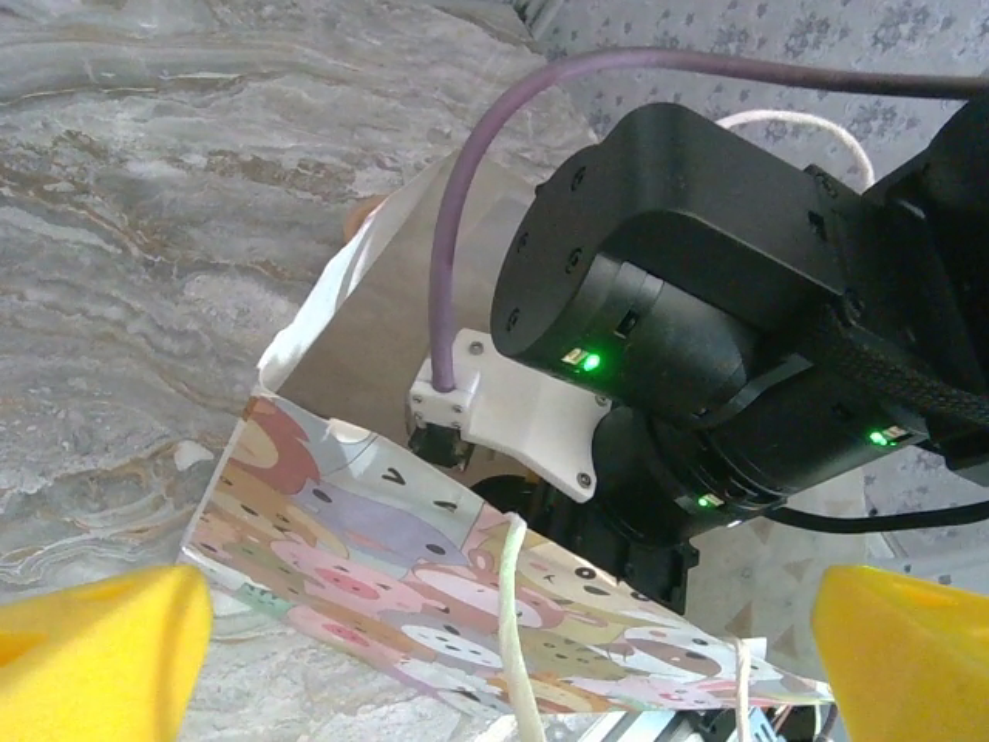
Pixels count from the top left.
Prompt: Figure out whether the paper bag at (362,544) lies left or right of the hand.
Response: left

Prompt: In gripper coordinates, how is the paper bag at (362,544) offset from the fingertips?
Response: left: 2.0 in, down: 2.7 in and forward: 3.6 in

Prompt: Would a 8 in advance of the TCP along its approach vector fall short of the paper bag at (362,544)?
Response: no

